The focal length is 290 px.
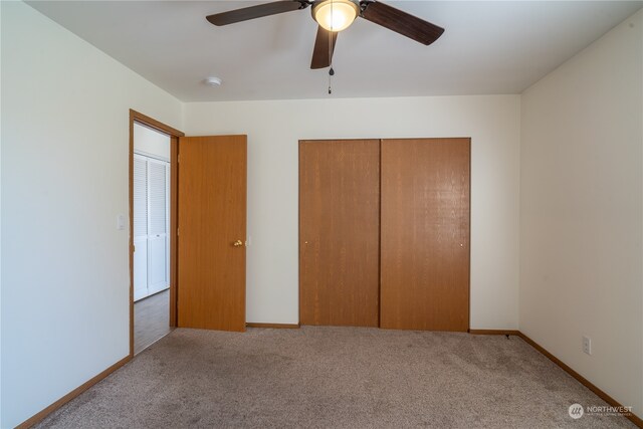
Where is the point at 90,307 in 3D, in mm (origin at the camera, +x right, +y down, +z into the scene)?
(-1652, 670, 2072)

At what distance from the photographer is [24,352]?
1.66 m

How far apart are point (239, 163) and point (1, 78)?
1.67 metres

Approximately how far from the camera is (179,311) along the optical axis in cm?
307

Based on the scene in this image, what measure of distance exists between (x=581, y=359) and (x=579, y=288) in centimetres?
52

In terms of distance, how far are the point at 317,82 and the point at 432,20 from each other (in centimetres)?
114

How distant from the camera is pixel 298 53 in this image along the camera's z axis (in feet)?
7.16

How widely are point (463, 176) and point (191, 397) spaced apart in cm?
302

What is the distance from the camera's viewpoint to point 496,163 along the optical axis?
2943 millimetres

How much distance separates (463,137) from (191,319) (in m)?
3.41

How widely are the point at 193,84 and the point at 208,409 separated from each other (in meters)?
2.66

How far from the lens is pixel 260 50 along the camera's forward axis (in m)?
2.15

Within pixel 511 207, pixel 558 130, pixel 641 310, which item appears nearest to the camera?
pixel 641 310

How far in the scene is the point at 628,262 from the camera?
5.88ft

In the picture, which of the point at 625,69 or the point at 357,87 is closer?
the point at 625,69

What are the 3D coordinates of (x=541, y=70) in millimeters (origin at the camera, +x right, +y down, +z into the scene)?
(1859, -1217, 2449)

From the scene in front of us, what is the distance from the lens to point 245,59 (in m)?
2.29

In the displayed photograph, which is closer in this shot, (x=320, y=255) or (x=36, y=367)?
(x=36, y=367)

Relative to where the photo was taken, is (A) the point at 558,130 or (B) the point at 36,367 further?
(A) the point at 558,130

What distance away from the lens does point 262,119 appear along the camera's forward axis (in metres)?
3.14

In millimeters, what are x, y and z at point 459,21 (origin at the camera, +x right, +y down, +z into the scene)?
(859, -1200, 1799)

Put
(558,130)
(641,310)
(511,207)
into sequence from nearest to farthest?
(641,310) < (558,130) < (511,207)

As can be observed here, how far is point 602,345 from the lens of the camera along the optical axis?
1970mm
